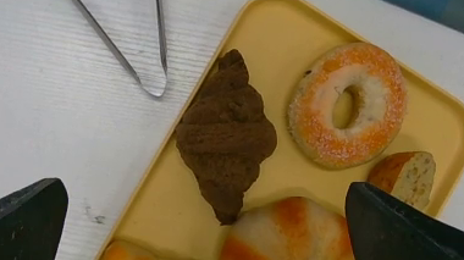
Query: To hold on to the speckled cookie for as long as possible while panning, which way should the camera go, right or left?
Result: Right.
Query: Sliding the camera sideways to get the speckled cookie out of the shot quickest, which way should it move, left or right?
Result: Left.
